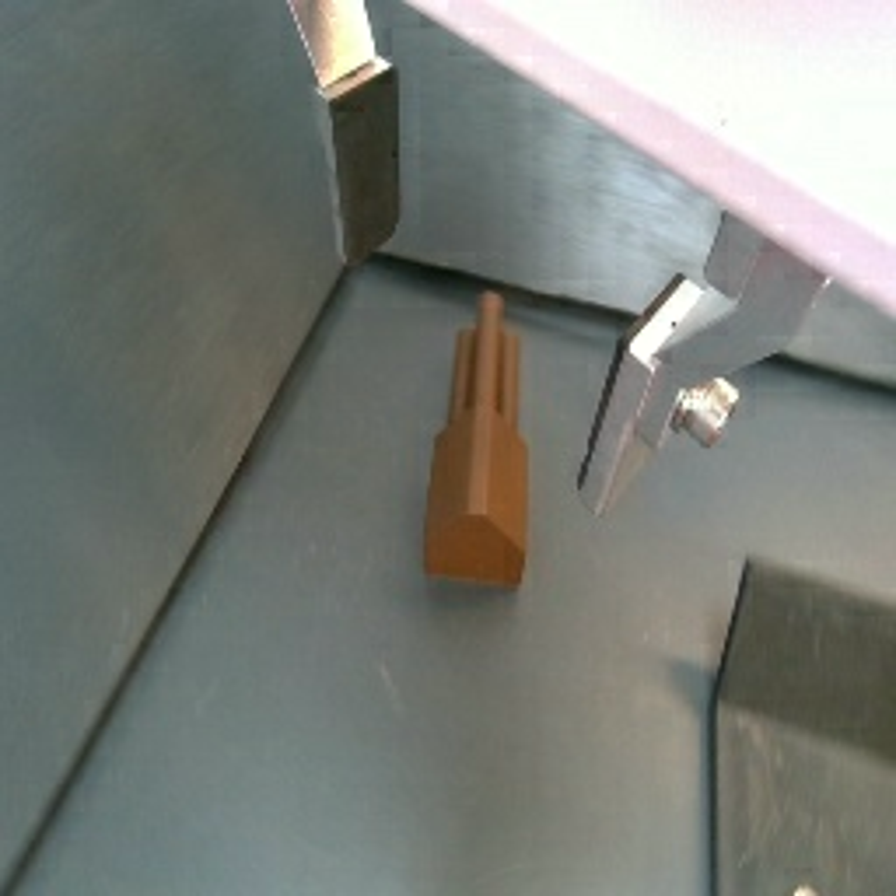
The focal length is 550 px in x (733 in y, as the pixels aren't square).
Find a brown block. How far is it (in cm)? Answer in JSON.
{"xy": [477, 516], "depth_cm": 19.6}
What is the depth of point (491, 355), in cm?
24.2
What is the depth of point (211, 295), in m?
0.248
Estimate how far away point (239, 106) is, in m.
0.275
